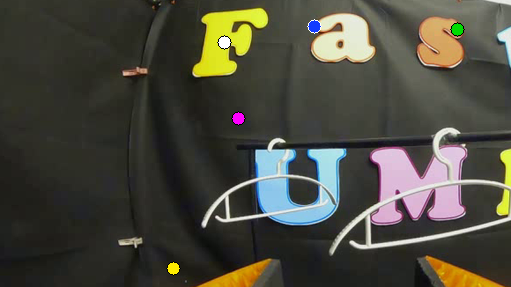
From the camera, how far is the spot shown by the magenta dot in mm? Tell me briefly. Approximately 1012 mm.
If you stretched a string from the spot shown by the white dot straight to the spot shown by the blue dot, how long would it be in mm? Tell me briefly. About 359 mm apart.
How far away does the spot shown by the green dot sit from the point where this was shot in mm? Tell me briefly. Looks like 833 mm.
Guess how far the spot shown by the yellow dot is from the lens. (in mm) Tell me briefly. I'd estimate 1009 mm.
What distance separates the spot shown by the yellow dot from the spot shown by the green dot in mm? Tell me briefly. The distance is about 1597 mm.
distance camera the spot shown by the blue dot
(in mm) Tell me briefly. 984 mm from the camera.
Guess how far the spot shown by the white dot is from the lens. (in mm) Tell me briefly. Approximately 1050 mm.
